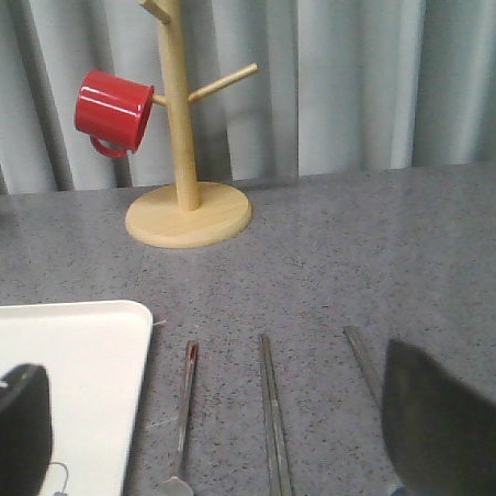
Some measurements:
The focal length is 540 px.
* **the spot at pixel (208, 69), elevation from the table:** 0.138 metres
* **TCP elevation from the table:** 0.207 metres
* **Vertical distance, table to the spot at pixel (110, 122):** 0.132 metres
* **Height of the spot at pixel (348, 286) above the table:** 0.000 metres
